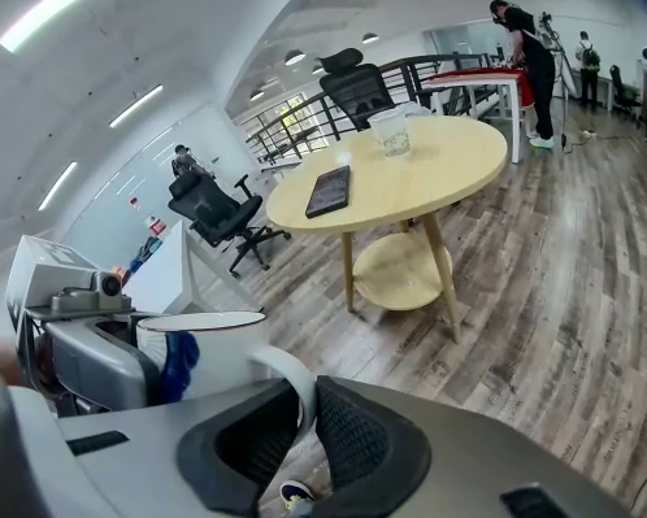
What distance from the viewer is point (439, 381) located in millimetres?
606

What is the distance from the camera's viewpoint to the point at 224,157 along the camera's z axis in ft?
15.01

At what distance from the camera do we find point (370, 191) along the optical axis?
12.44 inches

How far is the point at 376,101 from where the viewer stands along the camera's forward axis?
115.8 cm

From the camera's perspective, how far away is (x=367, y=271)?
30.72 inches

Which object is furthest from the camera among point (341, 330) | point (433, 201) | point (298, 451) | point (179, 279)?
point (341, 330)

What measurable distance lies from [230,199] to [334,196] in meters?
1.83

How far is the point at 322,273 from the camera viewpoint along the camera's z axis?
1.30 m

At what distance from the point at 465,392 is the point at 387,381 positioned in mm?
304

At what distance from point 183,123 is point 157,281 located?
5634mm

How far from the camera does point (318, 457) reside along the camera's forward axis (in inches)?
21.17

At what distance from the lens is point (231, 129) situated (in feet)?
14.58

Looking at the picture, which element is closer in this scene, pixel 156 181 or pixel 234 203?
pixel 234 203

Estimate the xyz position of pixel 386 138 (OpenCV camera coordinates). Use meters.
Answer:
(0.123, -0.235, 0.348)

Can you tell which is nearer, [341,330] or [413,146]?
[413,146]

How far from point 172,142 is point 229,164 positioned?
5.157 feet

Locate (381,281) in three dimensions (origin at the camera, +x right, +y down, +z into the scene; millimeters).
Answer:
(218, 81, 721)

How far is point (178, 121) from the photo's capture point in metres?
3.61

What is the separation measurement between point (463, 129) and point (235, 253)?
222.6 cm

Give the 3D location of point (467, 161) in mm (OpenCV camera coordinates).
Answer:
(232, -161, 268)

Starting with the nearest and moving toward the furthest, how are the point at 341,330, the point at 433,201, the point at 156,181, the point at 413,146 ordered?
1. the point at 433,201
2. the point at 413,146
3. the point at 341,330
4. the point at 156,181

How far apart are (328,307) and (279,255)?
0.79 m

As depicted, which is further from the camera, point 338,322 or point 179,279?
point 338,322
